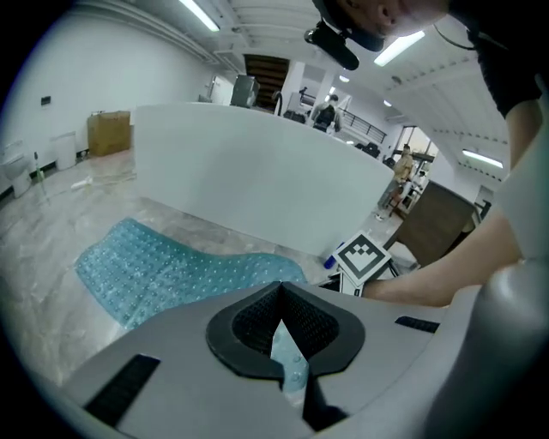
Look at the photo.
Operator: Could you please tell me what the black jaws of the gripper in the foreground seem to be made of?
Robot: They seem to be made of black plastic or rubber with a textured inner surface.
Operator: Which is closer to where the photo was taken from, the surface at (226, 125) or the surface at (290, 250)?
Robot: The surface at (226, 125)
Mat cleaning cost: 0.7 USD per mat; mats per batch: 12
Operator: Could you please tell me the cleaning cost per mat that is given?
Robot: 0.7 USD per mat
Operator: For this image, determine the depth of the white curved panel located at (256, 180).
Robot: Around 20.8 inches
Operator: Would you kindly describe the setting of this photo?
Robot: It is a bright indoor space with white walls, an open ceiling and a shiny, pale floor, with a few people in view.
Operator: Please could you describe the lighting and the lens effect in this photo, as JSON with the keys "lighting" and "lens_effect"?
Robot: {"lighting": "bright overhead strip lights", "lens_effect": "wide-angle fisheye distortion with dark corners"}
